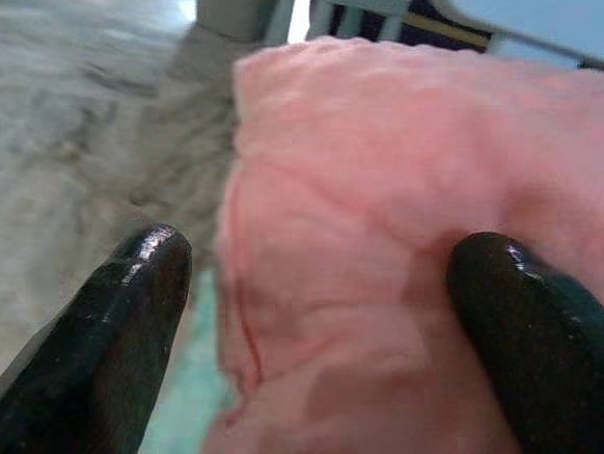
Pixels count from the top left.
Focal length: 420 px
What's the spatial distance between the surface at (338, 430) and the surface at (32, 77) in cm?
115.0 cm.

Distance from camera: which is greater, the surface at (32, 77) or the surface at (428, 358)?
The surface at (32, 77).

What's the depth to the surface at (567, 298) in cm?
7.1 cm.

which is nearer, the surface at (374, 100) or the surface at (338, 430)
The surface at (338, 430).

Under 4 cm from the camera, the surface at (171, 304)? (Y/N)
N.

